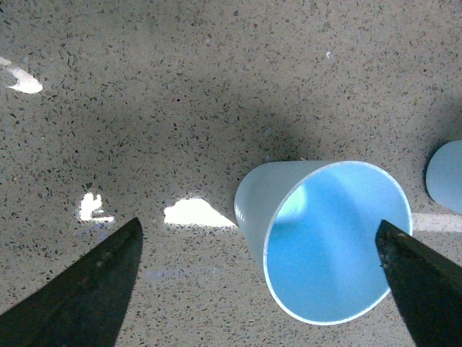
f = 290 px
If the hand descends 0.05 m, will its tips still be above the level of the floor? Yes
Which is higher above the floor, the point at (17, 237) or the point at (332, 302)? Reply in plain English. The point at (332, 302) is higher.
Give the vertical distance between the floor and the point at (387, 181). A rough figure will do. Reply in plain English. Its height is 0.08 m.
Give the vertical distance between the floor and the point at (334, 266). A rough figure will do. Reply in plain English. It's 0.06 m up.
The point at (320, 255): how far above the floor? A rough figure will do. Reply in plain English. It's 0.04 m up.
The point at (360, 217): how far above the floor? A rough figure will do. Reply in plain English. Its height is 0.06 m.
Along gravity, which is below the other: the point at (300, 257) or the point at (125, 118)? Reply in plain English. It's the point at (125, 118).
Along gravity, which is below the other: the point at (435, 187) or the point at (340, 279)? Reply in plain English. It's the point at (435, 187).
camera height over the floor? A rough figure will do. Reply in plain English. The camera is at 0.19 m.
